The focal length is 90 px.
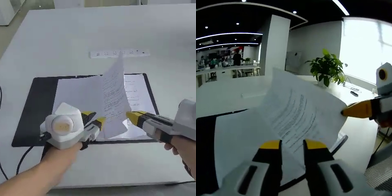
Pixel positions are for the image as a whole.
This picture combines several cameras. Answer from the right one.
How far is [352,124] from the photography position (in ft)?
1.03

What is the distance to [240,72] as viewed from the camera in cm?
355.7

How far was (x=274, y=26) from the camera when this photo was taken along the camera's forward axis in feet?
7.04

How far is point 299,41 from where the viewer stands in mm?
3155

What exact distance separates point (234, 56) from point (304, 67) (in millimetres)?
3329

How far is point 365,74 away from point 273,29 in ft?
9.52

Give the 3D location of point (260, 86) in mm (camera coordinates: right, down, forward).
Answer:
(-245, -82, 629)

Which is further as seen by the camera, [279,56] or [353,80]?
[279,56]

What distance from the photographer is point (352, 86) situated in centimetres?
129.4

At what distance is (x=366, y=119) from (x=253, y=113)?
543 mm

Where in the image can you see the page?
[296, 107]

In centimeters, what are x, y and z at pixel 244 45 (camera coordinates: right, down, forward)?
(-352.2, -379.9, 496.7)

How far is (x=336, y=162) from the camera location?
0.05 m

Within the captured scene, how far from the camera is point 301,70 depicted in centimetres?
326.7

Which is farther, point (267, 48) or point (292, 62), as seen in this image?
point (292, 62)

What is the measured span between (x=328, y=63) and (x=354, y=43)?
190.6 cm

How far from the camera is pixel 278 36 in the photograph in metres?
2.38

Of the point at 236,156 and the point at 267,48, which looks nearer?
the point at 236,156
